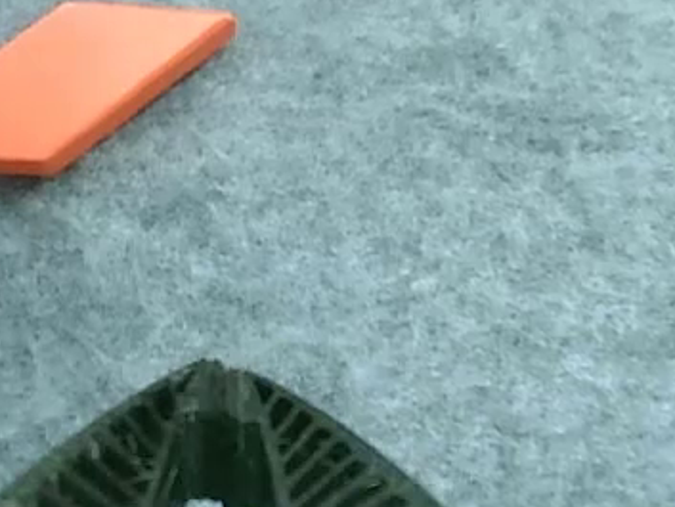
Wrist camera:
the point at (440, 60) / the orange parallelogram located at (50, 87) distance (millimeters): 81
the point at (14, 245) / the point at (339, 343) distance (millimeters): 66
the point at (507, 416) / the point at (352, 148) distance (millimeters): 60
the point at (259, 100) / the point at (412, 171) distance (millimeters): 35
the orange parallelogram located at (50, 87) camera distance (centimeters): 16.4
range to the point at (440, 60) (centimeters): 18.4
